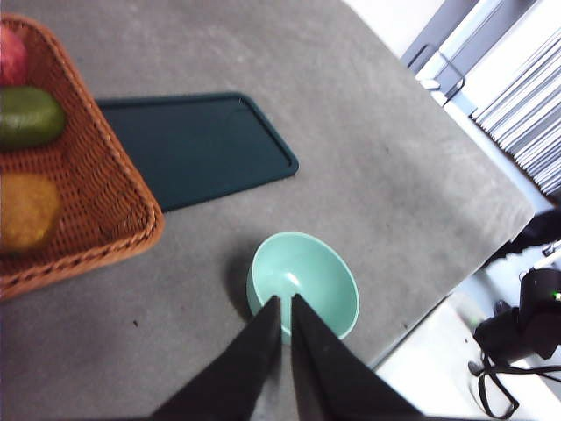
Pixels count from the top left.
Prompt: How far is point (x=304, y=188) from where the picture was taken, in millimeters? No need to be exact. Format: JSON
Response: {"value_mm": 563}

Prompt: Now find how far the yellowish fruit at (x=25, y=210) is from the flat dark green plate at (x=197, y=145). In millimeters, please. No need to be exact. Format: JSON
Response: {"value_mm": 234}

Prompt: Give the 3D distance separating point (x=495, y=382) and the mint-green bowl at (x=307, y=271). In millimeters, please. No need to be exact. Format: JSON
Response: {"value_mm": 292}

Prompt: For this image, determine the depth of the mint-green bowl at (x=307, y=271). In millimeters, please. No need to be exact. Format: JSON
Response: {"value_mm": 446}

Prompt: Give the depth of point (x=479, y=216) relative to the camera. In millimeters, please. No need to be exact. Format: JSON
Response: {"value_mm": 764}

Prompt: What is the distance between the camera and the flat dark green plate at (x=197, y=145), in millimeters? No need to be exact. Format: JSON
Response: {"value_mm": 504}

